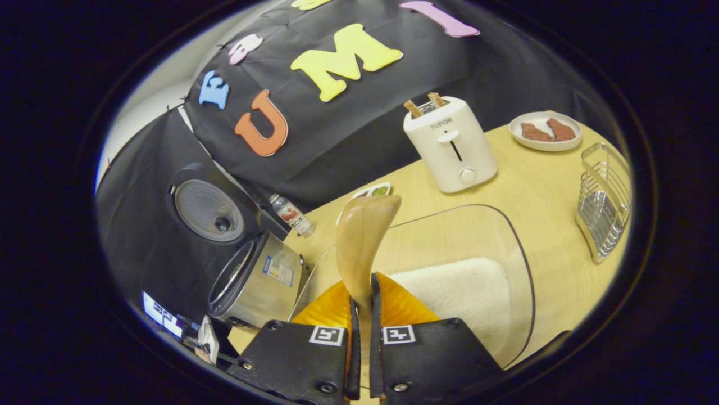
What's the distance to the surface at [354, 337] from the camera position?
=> It's roughly 2.5 in from the lens.
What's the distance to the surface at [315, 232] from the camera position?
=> It's roughly 22.9 in from the lens.
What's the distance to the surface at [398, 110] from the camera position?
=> It's roughly 20.0 in from the lens.
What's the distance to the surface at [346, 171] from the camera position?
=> It's roughly 27.3 in from the lens.
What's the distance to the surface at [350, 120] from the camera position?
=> It's roughly 22.4 in from the lens.
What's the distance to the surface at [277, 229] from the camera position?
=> It's roughly 33.0 in from the lens.
